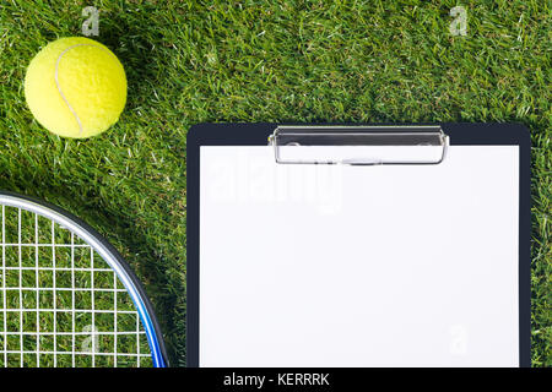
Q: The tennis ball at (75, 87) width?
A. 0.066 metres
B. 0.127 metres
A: A. 0.066 metres
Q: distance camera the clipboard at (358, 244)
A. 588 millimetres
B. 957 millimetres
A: A. 588 millimetres
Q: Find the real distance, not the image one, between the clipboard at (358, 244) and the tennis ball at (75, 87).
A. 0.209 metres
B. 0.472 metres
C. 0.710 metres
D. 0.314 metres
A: A. 0.209 metres
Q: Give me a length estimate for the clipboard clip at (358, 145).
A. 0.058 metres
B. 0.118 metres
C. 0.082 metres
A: B. 0.118 metres
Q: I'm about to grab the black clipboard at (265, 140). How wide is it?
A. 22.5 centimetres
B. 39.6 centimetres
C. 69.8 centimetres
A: A. 22.5 centimetres
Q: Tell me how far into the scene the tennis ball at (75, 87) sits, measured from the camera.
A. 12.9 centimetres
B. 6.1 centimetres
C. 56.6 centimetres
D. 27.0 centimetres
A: C. 56.6 centimetres
